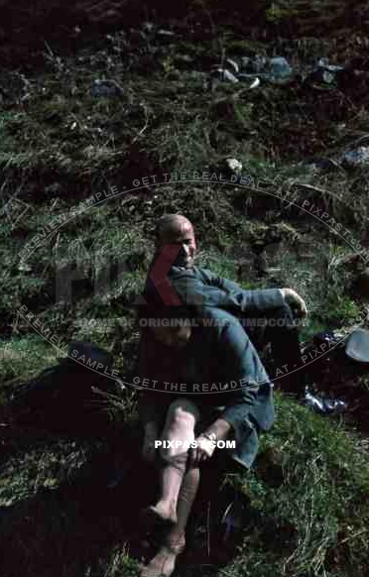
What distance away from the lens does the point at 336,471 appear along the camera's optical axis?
11.4 ft

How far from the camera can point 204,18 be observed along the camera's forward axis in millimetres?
6682

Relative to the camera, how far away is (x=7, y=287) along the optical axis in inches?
191

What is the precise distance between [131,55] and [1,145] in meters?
1.48

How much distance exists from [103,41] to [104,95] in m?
0.91

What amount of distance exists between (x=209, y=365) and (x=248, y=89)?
3.10 meters

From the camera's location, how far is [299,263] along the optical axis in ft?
15.2

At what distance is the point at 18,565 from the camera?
11.7ft

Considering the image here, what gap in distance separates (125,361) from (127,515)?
94 centimetres

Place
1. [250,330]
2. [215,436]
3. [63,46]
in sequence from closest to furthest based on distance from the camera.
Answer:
[215,436] → [250,330] → [63,46]

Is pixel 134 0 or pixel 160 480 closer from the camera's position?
pixel 160 480

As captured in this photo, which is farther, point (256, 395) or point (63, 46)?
point (63, 46)

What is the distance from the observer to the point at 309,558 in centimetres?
319

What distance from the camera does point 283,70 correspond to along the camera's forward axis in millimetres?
5941

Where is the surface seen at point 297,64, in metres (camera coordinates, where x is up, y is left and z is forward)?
(1.87, -0.94, 6.00)

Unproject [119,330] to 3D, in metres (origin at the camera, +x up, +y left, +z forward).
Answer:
(-0.26, 0.40, 4.45)

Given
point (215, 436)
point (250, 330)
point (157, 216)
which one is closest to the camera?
point (215, 436)

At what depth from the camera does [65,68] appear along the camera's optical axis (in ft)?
20.8

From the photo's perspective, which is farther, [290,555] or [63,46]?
[63,46]

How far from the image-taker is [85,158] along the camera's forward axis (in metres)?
5.47

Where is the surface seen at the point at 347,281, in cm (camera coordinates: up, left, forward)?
(5, -102, 447)

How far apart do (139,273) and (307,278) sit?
43.2 inches

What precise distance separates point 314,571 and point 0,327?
2.57m
